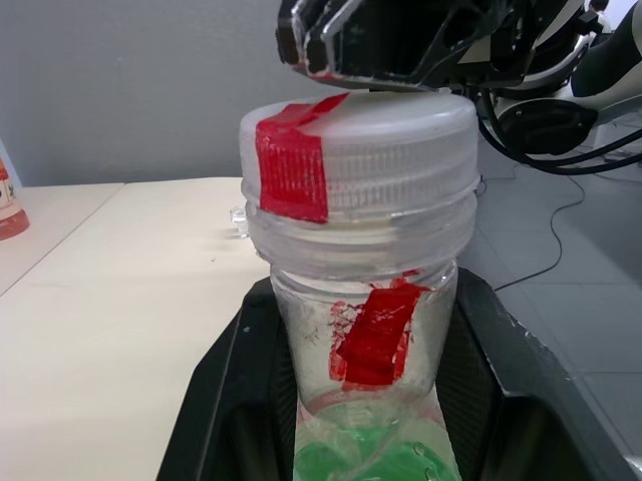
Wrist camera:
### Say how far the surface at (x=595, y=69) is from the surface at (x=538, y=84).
Around 3.4 cm, point to point.

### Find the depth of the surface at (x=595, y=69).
Looks like 26.7 cm.

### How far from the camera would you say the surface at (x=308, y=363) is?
Approximately 7.0 cm.

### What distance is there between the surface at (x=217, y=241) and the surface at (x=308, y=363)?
39.4 cm

